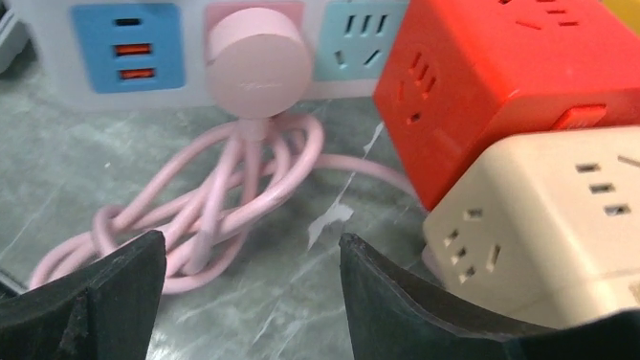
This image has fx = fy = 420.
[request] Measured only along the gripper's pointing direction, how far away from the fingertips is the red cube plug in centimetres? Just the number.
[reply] 1.9
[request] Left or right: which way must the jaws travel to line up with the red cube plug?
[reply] right
